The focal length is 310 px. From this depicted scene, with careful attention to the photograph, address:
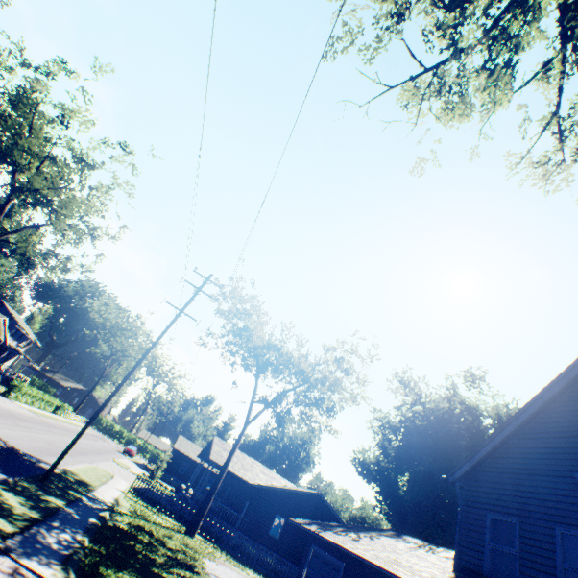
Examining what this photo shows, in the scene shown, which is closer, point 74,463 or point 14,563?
point 14,563

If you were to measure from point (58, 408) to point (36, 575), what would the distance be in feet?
173

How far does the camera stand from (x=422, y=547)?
48.9 ft

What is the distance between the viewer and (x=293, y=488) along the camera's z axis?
28831mm

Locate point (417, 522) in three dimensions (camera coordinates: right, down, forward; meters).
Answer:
(13.90, 25.36, 33.61)

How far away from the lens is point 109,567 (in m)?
8.71

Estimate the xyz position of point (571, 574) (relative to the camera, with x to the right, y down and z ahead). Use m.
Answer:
(9.85, 9.95, 10.83)

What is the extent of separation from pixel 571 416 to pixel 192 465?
5458 cm

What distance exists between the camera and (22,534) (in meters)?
7.59

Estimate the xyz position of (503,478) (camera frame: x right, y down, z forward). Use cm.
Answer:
(689, 609, 996)

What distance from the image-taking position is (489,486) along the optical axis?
1022 centimetres

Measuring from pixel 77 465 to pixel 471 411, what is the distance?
4128 centimetres

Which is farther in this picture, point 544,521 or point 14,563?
point 544,521

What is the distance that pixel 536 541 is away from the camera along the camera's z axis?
828cm

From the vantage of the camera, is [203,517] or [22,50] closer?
[203,517]

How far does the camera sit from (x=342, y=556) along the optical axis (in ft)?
46.8

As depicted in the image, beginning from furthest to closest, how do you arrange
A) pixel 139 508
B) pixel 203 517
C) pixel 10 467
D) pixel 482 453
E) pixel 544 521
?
1. pixel 203 517
2. pixel 139 508
3. pixel 10 467
4. pixel 482 453
5. pixel 544 521

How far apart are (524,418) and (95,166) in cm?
2878

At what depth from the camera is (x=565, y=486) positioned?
27.7ft

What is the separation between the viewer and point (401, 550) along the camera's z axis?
13484mm

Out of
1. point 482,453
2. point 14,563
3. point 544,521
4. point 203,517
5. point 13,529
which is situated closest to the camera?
point 14,563

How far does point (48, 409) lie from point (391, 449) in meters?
46.3

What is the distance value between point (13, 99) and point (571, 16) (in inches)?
1253
